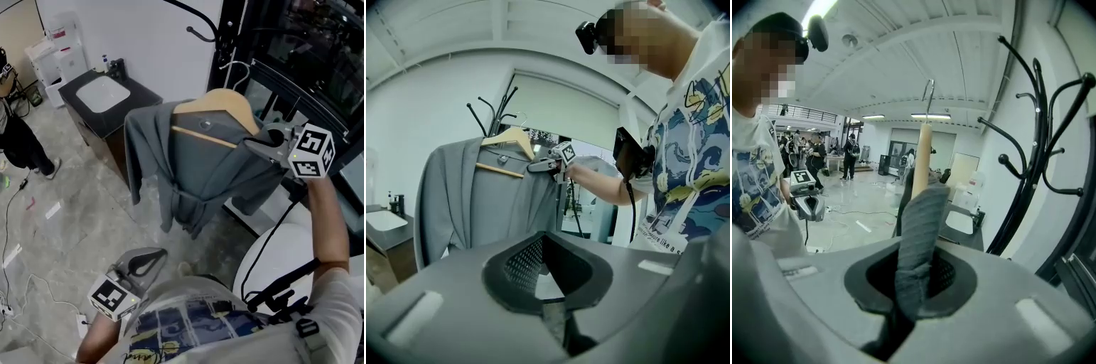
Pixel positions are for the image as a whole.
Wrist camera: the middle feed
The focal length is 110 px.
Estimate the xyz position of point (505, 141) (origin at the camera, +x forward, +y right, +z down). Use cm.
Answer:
(33.1, -14.1, -13.5)

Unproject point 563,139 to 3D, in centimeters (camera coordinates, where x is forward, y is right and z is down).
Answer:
(108.8, 17.1, -44.9)

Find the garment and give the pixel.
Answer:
(481, 207)

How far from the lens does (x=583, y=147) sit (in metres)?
1.14

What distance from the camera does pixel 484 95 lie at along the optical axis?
716 mm

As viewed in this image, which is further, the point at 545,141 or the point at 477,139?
the point at 545,141

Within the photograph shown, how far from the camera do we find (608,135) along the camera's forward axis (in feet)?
3.82

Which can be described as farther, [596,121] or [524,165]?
[596,121]

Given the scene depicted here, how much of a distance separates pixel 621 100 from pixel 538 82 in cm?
118.3

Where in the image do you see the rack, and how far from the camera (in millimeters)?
(495, 114), 530 millimeters

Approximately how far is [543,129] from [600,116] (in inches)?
31.62

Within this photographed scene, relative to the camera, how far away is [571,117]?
106.2 cm

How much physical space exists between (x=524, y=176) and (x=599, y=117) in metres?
1.32

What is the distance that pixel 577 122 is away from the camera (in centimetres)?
107.2

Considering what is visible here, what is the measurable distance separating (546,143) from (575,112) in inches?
19.62

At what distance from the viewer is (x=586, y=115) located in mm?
1107

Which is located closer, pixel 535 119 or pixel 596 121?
pixel 535 119

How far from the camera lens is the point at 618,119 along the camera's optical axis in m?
1.24

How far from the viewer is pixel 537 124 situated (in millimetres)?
977
